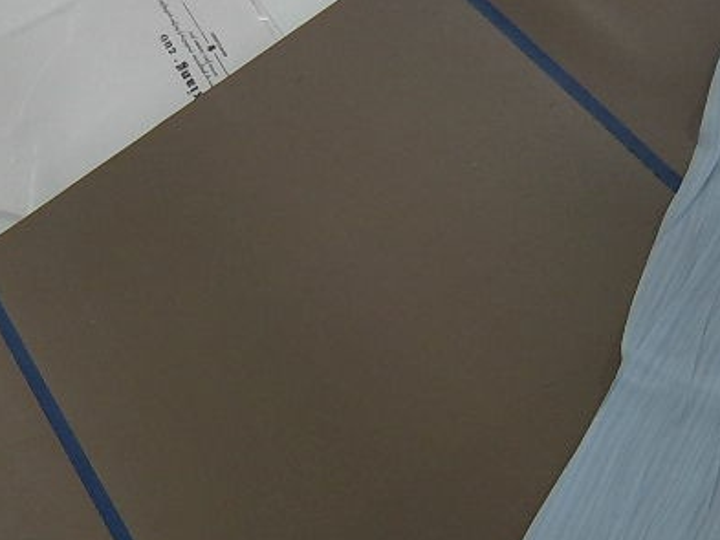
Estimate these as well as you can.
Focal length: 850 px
What's the depth to point 427,398?
A) 88 cm B) 51 cm
Answer: B)
Let me know the depth of point 574,240.
A) 214 cm B) 85 cm C) 53 cm D) 135 cm
Answer: C)
What's the camera depth reading for point 306,500?
A) 32 cm B) 21 cm C) 50 cm
Answer: C)
